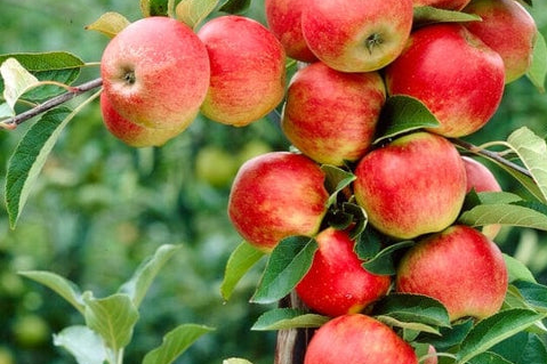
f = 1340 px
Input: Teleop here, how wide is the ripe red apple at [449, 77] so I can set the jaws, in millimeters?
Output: Somewhere near 71 millimeters.
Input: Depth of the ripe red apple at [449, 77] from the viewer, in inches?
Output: Roughly 33.6 inches from the viewpoint.
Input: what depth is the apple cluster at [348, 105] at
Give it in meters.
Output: 0.856 meters from the camera.
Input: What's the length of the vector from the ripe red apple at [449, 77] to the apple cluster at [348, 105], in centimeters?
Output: It's about 6.7 centimeters.
